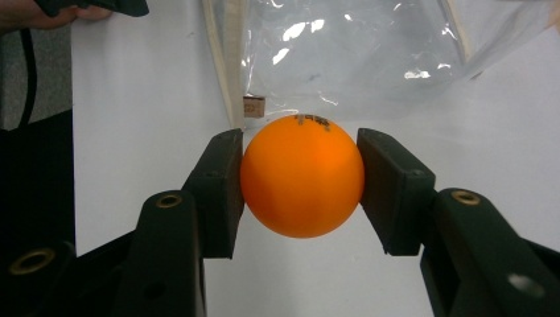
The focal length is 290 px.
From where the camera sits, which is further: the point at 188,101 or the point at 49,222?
the point at 49,222

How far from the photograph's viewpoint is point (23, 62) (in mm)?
1137

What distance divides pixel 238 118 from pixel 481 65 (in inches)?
9.40

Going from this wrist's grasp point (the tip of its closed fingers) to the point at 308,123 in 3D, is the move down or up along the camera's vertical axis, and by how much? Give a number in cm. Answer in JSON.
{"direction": "up", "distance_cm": 2.1}

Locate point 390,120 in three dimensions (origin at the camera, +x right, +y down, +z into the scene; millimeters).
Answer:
(105, -36, 270)

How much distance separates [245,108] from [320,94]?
3.23 inches

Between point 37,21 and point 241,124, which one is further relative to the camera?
point 37,21

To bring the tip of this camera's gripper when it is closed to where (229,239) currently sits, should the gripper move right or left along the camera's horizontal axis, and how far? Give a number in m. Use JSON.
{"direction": "left", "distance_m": 0.023}

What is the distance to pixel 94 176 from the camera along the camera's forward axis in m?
0.27

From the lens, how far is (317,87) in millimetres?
280

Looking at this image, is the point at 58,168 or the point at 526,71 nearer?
the point at 526,71

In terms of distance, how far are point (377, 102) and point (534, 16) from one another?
183 millimetres

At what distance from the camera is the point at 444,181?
256 millimetres

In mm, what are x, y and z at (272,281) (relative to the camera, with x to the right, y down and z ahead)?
(-5, 105, 245)

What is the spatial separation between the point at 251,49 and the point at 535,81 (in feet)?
0.91

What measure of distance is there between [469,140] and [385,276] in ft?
0.48

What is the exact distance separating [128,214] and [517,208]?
346 millimetres

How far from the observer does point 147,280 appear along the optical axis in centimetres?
5.1

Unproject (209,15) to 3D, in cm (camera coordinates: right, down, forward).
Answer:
(-7.3, -15.1, 29.9)

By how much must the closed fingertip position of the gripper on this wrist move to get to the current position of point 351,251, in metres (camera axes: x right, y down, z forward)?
(0.054, 0.071, 0.135)

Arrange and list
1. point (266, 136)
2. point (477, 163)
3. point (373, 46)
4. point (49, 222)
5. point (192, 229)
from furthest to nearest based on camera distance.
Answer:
1. point (49, 222)
2. point (373, 46)
3. point (477, 163)
4. point (266, 136)
5. point (192, 229)

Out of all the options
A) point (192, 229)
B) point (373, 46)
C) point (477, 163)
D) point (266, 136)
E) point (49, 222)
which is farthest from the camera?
point (49, 222)

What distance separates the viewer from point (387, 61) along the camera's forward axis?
28.1 centimetres

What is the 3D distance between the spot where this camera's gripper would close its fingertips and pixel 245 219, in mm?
157

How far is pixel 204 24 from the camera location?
0.995ft

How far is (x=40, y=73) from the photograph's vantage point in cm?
108.2

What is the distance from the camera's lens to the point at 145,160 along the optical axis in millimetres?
274
